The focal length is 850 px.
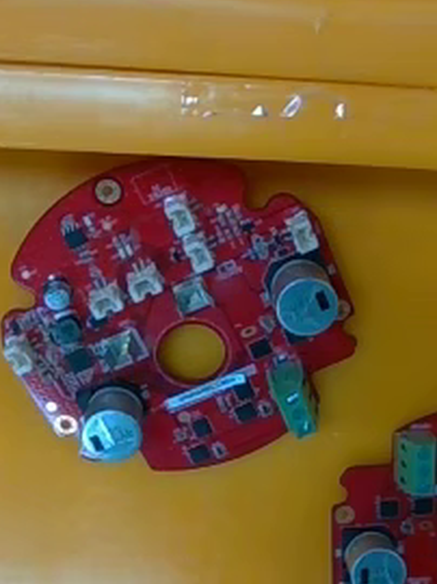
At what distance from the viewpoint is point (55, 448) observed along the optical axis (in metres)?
0.25

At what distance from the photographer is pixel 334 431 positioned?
0.25m

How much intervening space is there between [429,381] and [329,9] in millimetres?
122

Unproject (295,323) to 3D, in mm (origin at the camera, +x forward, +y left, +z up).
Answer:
(218, -20, -8)

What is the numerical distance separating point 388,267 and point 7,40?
12.0 centimetres

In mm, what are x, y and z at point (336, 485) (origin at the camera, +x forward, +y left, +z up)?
(255, -36, -59)

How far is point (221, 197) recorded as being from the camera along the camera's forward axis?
0.728ft

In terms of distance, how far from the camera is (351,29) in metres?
0.16

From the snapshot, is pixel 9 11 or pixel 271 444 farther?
pixel 271 444

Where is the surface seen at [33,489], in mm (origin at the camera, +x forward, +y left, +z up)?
(256, 56, -60)

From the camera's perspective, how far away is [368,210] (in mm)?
234

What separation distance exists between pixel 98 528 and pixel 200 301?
8.2 cm

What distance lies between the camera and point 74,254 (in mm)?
226

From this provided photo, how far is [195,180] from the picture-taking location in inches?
8.69

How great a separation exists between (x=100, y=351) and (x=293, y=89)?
0.10 m

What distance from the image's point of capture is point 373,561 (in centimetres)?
23.5

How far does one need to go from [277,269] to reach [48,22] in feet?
0.29

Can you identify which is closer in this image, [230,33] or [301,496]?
[230,33]

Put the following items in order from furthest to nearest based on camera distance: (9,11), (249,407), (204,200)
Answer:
1. (249,407)
2. (204,200)
3. (9,11)

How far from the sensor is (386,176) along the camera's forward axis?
23.2cm

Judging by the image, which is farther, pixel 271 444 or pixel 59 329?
pixel 271 444

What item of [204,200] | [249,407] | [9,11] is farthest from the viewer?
[249,407]

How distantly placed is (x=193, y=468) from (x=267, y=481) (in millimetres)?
23
